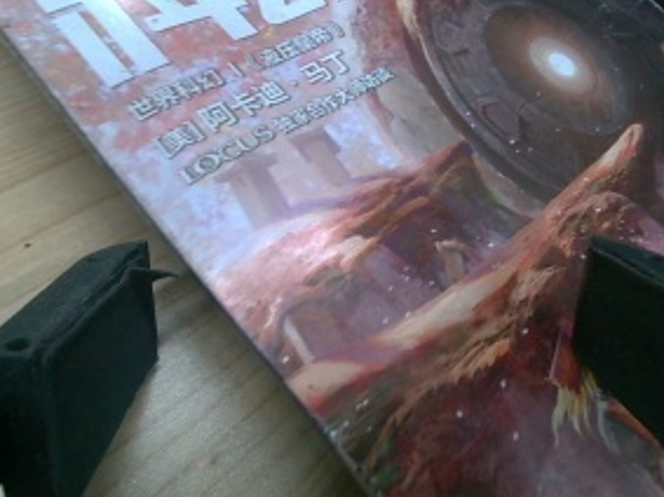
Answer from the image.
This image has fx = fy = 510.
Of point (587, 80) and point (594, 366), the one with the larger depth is point (587, 80).
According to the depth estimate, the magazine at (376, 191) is 4.1 inches from the camera.
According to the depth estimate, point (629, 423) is 3.4 inches from the camera.
